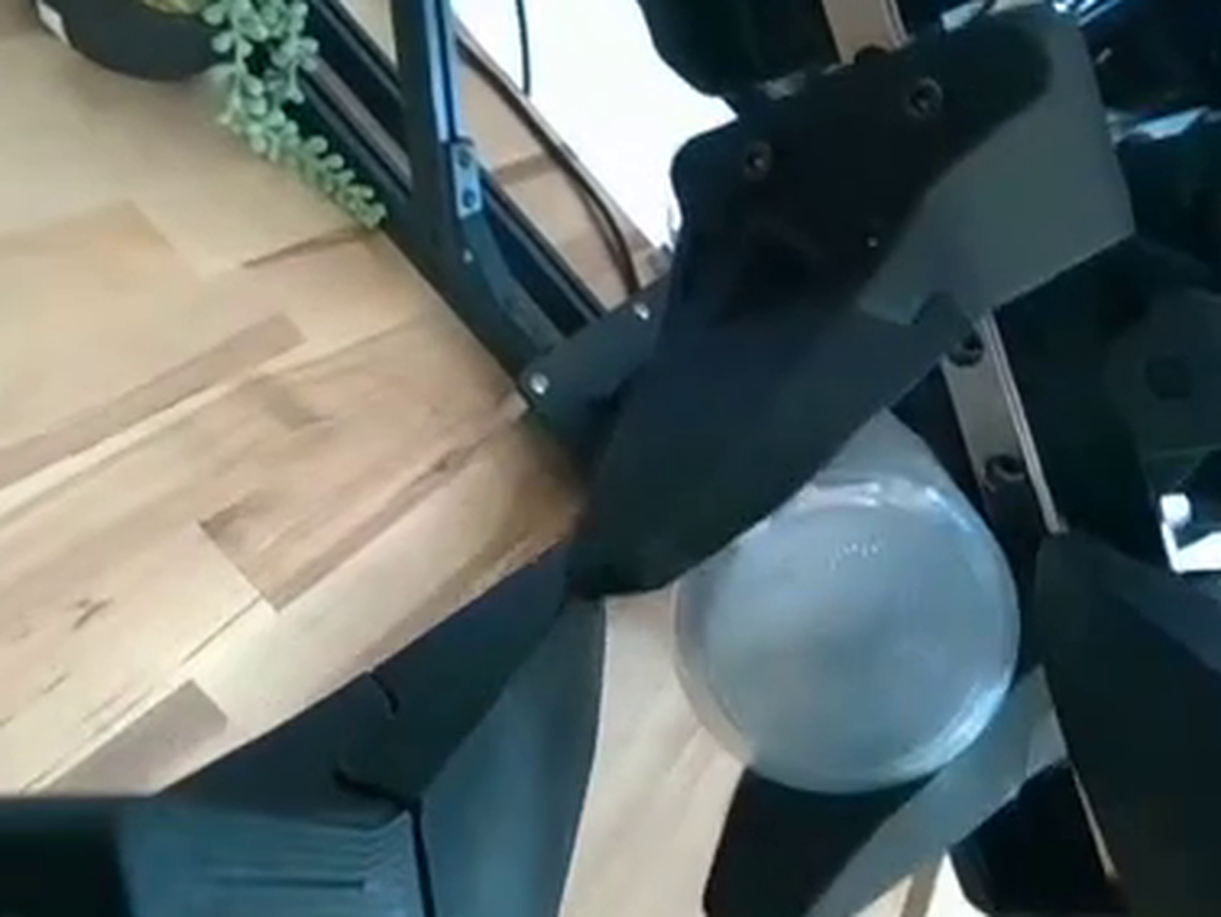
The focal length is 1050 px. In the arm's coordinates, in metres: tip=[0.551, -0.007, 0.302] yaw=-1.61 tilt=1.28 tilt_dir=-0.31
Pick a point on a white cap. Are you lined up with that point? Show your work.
White cap: at (853, 620)
Spot straight below the gripper: (842, 572)
Error right in the image ≈ 0.002 m
Error up in the image ≈ -0.004 m
Image right, in the arm's axes = (cos(yaw), sin(yaw)) = (cos(-1.61), sin(-1.61)) = (-0.039, -0.999)
Image up, in the arm's axes = (-sin(yaw), cos(yaw)) = (0.999, -0.039)
Move = error right × image right + error up × image up = 0.002 × (-0.039, -0.999) + (-0.004) × (0.999, -0.039) = (-0.004, -0.002) m
New position = tip + move = (0.551, -0.007) + (-0.004, -0.002) = (0.547, -0.009) m
Length of the move = √((-0.004)² + (-0.002)²) = 0.004 m
Lined up (within 0.02 m)? 0.004 < 0.02, so yes
